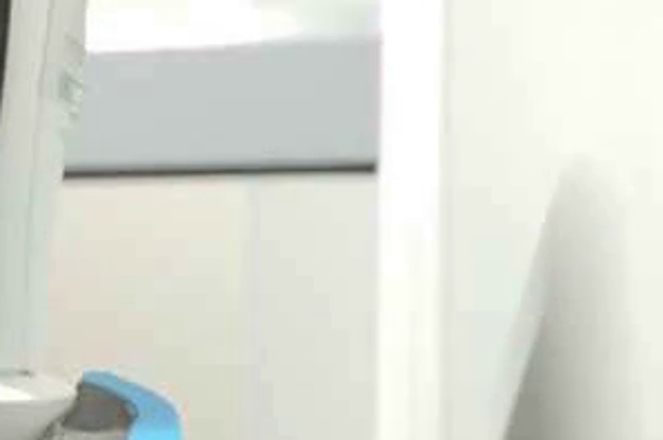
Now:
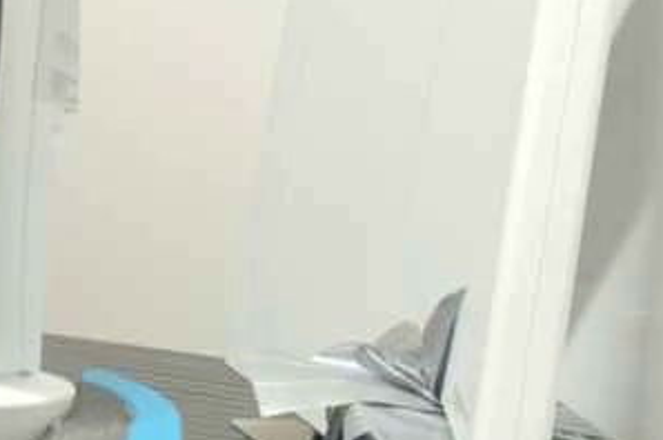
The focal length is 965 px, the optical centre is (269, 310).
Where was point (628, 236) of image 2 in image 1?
out of view
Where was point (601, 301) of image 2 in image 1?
out of view
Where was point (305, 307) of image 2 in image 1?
out of view
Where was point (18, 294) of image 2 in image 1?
moved
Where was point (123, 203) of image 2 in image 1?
hidden
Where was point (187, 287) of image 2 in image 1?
out of view
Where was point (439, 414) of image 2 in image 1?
out of view
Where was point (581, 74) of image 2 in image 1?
out of view
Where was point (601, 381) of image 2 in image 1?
out of view
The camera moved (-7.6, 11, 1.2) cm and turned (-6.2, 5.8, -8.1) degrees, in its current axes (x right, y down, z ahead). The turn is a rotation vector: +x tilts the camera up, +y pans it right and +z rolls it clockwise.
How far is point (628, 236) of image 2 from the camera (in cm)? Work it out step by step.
Match in image 1: out of view, so can't triangulate
Depth ≈ 34.4 cm
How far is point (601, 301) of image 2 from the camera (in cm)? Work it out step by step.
Match in image 1: out of view, so can't triangulate
Depth ≈ 35.3 cm
